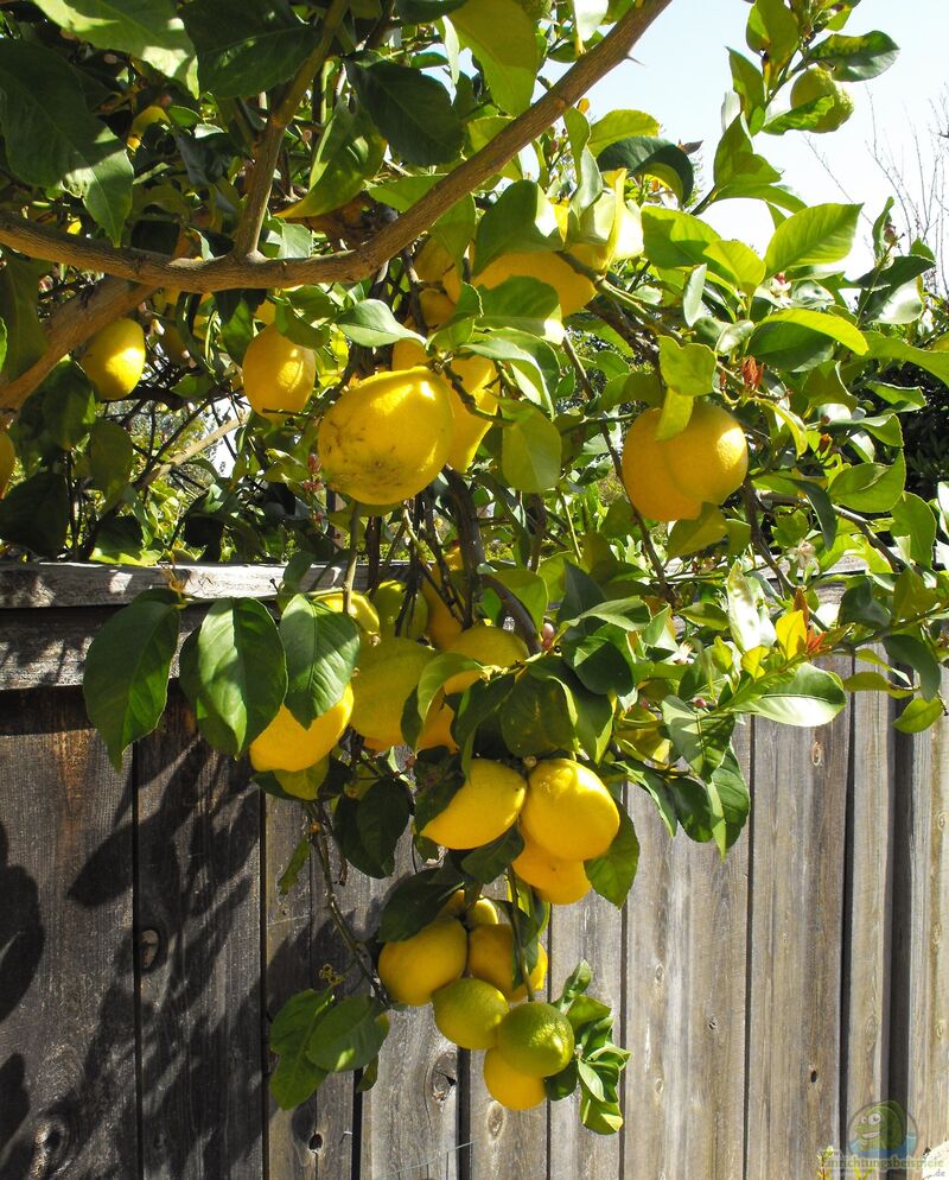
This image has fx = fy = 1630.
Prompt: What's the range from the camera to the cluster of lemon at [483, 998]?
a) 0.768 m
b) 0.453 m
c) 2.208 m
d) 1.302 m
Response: d

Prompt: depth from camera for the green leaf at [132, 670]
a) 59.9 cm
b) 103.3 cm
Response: b

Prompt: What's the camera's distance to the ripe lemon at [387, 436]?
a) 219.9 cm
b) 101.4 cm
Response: b

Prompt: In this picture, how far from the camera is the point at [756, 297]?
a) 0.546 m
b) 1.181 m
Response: b

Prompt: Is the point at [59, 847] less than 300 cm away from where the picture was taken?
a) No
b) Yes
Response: b

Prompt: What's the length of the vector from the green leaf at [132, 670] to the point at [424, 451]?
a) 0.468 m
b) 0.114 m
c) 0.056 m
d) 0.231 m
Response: d

